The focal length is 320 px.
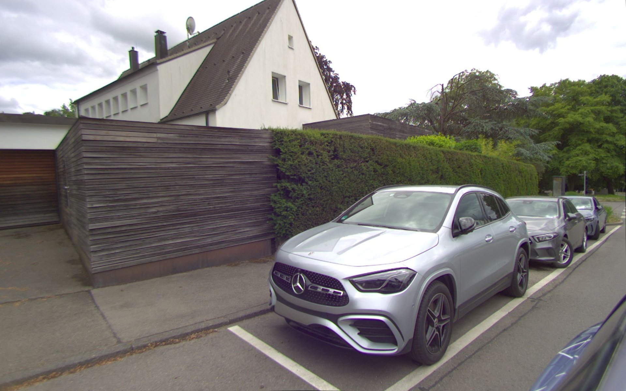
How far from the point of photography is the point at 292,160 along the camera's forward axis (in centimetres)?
626

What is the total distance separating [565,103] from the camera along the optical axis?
44555 millimetres

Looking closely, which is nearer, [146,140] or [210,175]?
[146,140]

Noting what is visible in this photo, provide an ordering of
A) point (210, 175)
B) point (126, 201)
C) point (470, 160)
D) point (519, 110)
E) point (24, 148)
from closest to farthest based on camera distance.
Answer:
1. point (126, 201)
2. point (210, 175)
3. point (24, 148)
4. point (470, 160)
5. point (519, 110)

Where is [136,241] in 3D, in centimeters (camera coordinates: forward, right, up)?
(483, -258, -72)

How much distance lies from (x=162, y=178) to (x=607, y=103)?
180 feet

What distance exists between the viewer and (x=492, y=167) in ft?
41.1

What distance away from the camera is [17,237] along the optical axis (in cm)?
715

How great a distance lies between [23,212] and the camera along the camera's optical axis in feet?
27.1

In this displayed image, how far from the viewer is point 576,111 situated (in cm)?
4250

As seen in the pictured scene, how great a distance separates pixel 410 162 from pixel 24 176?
397 inches

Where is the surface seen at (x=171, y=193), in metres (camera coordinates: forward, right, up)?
(5.15, -2.19, -0.02)

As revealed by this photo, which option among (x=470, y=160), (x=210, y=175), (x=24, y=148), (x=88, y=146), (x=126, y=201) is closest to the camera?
(x=88, y=146)

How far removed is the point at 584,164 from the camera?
3813 centimetres

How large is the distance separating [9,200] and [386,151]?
9.51m

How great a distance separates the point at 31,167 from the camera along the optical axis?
329 inches

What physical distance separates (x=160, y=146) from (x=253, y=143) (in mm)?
1678

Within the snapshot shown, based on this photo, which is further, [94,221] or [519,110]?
[519,110]

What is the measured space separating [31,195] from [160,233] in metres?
5.94

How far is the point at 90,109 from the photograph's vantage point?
21.1 metres

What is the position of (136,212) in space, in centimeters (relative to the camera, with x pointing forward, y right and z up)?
(481, -256, -30)

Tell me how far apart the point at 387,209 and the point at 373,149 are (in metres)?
3.16

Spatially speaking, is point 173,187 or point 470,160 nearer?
point 173,187
